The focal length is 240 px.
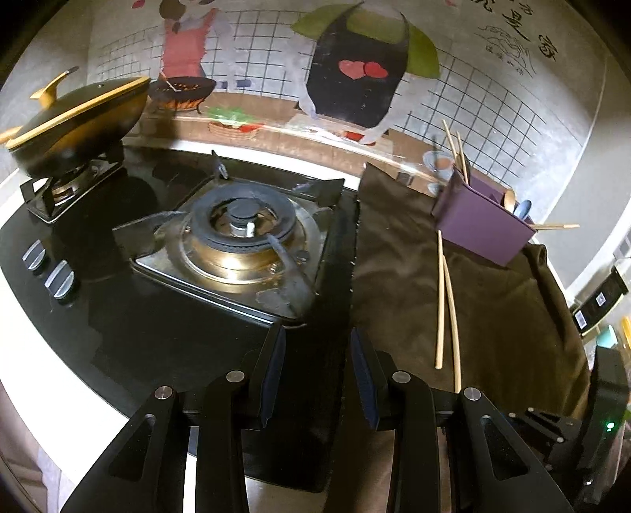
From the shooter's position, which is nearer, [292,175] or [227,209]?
[227,209]

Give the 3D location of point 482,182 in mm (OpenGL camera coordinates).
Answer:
(296, 151, -341)

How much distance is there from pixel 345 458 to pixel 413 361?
0.367 ft

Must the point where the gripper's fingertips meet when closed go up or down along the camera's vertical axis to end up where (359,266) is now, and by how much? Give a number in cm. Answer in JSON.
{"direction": "up", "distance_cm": 3.4}

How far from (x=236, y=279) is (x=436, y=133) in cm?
42.7

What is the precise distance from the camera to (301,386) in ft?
0.567

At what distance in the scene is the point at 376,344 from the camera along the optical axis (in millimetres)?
203

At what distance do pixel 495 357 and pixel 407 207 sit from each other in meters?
0.280

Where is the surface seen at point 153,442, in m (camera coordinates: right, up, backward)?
(-0.045, -0.049, -0.042)

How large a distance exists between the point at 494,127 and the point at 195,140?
0.634 meters

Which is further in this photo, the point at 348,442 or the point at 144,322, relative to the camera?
the point at 144,322

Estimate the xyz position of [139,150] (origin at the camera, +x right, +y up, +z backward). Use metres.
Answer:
(-0.392, 0.258, -0.384)

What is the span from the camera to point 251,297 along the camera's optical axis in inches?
8.36

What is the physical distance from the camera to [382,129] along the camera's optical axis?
0.392 meters

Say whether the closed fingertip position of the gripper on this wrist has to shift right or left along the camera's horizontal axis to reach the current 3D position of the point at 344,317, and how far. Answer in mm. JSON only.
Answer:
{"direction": "right", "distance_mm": 26}

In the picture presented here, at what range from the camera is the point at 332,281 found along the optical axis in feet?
0.828

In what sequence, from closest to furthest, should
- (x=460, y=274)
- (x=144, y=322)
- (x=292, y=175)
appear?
(x=144, y=322), (x=460, y=274), (x=292, y=175)

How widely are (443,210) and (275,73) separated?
0.397 metres

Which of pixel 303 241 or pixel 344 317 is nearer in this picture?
pixel 344 317

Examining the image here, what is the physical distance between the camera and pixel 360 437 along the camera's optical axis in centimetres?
14.1

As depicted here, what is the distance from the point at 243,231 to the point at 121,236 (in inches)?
5.03

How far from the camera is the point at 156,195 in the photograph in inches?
11.38

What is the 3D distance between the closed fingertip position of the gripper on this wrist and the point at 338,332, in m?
0.088

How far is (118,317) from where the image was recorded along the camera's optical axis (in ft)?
0.541

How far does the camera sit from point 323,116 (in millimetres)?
396

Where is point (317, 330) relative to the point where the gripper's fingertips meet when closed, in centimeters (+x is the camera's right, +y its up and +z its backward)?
(0.1, -2.2, -7.9)

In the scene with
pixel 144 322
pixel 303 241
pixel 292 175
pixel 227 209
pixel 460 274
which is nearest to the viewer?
pixel 144 322
